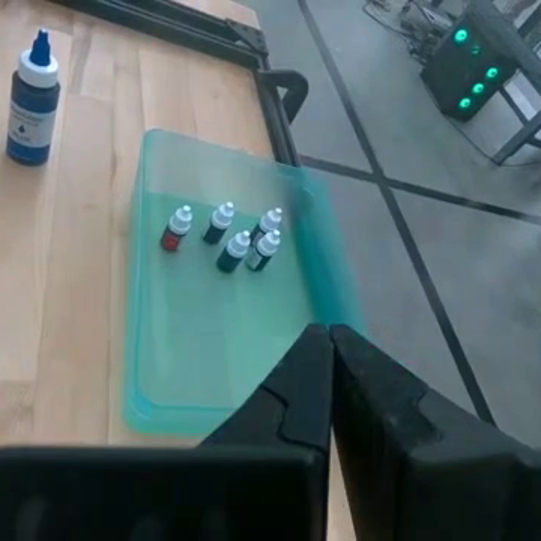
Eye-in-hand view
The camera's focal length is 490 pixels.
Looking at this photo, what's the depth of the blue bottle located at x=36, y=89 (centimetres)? 37.1
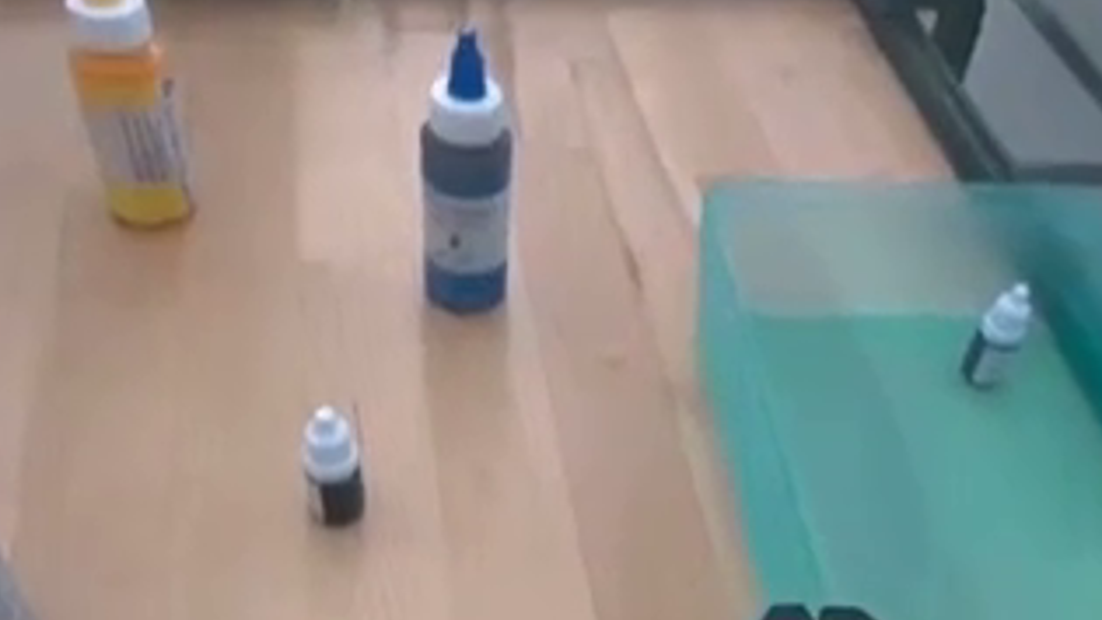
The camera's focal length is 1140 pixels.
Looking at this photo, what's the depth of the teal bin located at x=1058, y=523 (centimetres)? 45.6
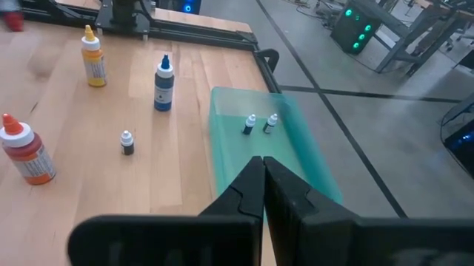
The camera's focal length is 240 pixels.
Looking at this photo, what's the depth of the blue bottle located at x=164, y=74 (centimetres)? 42.4
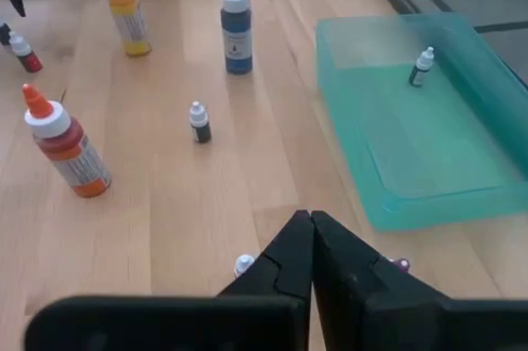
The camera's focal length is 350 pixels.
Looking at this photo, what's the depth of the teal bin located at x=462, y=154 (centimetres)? 37.4
